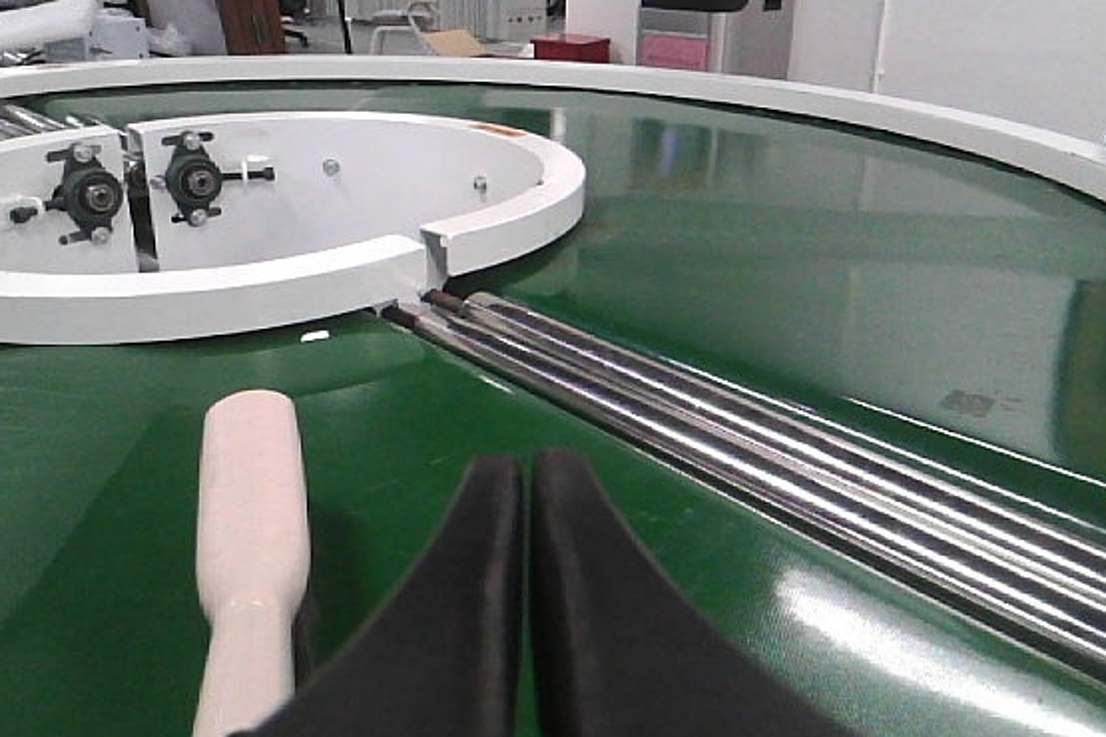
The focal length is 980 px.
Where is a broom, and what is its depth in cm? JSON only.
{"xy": [250, 508], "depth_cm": 35.3}
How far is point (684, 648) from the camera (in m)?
0.075
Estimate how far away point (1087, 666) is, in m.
0.361
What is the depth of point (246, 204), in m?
1.151
